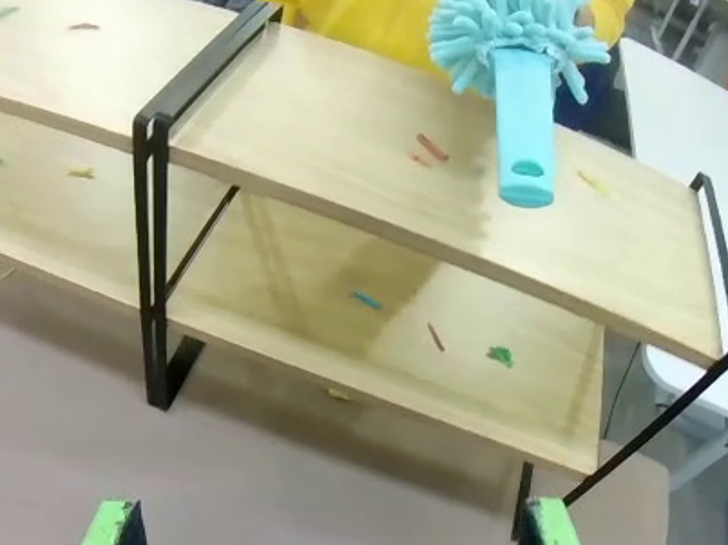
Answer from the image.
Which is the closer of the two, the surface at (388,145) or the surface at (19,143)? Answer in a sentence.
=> Comparing the surface at (388,145) and the surface at (19,143), the smaller distance from the camera belongs to the surface at (388,145).
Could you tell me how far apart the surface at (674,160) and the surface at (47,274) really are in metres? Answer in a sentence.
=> The distance from the surface at (674,160) to the surface at (47,274) is 1.188 metres.
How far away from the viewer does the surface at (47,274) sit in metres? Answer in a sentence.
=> The surface at (47,274) lies at roughly 0.528 metres from the camera.
